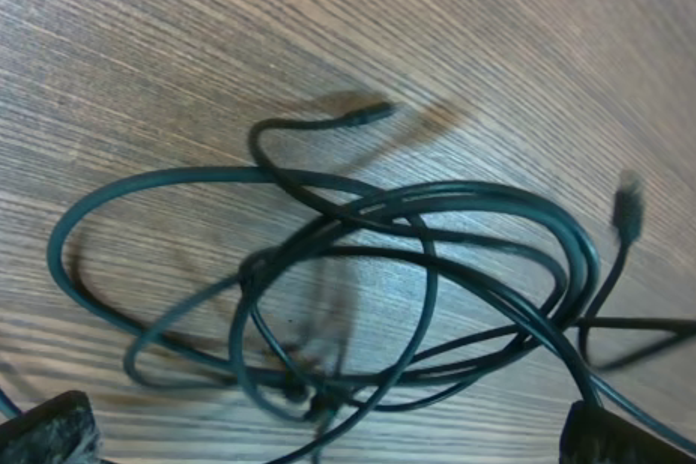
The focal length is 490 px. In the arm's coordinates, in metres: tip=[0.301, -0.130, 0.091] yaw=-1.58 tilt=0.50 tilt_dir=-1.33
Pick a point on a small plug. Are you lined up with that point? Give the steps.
Small plug: pixel (629, 195)
Spot straight below the gripper: (201, 255)
Offset right in the image ≈ 0.261 m
Offset up in the image ≈ -0.003 m
Image right, in the arm's axes = (cos(yaw), sin(yaw)) = (cos(-1.58), sin(-1.58)) = (-0.009, -1.000)
Image up, in the arm's axes = (-sin(yaw), cos(yaw)) = (1.000, -0.009)
Move = offset right × image right + offset up × image up = 0.261 × (-0.009, -1.000) + (-0.003) × (1.000, -0.009) = (-0.005, -0.261) m
Target = tip + move = (0.301, -0.130) + (-0.005, -0.261) = (0.296, -0.391) m
Length of the move = √((-0.005)² + (-0.261)²) = 0.261 m
Lined up (within 0.02 m)? 0.261 ≥ 0.02, so no
